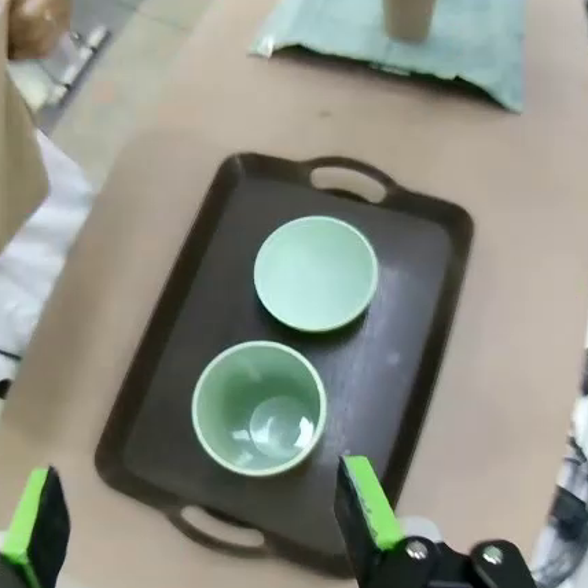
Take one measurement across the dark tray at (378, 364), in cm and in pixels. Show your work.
Real size ≈ 28.8 cm
Opposite edges: (159, 299), (424, 413)
Apparent size = √((424 - 159)² + (413 - 299)²) = 288 px
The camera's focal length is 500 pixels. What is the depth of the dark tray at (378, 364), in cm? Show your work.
Distance from the camera = focal length · real size / apparent size = 500 · 28.8 / 288 = 50.0 cm
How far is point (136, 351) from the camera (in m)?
0.50
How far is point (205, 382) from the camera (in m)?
0.33
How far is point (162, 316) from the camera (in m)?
0.52
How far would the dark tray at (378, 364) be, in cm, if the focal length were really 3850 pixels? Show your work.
Distance from the camera = focal length · real size / apparent size = 3850 · 28.8 / 288 = 385.0 cm
